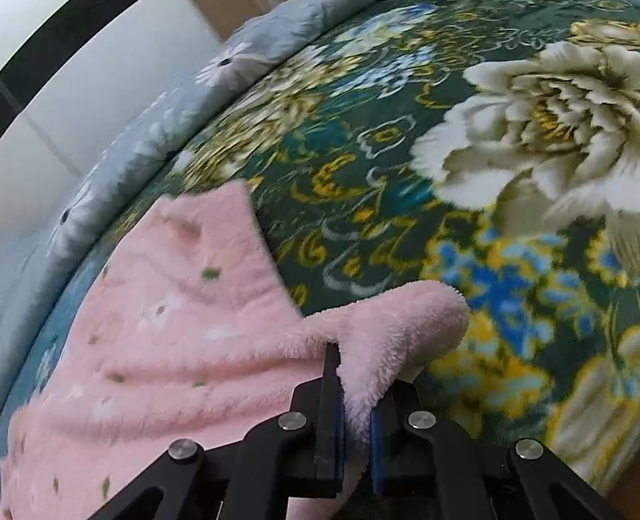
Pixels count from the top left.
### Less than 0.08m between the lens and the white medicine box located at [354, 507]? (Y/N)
I'd need a view that shows the white medicine box, and this one doesn't.

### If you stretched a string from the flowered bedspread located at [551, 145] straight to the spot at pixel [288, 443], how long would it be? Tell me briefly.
Estimated: 0.224m.

